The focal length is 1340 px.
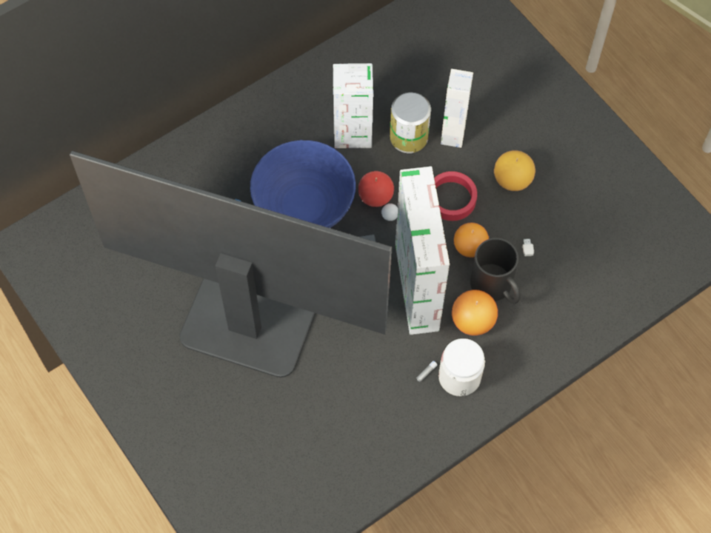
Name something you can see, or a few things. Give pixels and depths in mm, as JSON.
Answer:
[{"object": "monitor", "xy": [240, 264], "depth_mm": 2193}, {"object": "bowl", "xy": [304, 182], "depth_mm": 2574}]

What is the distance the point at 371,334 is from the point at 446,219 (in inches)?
10.91

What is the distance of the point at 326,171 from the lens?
2563mm

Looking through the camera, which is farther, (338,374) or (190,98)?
(190,98)

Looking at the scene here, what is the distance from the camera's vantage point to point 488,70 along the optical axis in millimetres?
2695

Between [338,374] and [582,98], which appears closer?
[338,374]

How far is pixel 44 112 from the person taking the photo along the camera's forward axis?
2407mm

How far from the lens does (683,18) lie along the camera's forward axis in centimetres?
368.7

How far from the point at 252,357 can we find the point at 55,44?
64.8 cm

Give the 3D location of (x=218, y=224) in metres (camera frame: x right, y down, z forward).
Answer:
(-0.217, -0.066, 2.110)

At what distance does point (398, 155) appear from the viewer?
260.9cm

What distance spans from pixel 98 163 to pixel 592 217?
0.984 meters

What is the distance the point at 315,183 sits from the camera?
2.573m

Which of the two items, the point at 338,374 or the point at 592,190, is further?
the point at 592,190

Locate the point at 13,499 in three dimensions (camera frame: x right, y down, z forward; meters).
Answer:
(-0.791, 0.539, 3.090)

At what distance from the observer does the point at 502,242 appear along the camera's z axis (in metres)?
2.414

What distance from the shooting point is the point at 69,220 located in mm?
2543

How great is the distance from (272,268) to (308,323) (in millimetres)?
275
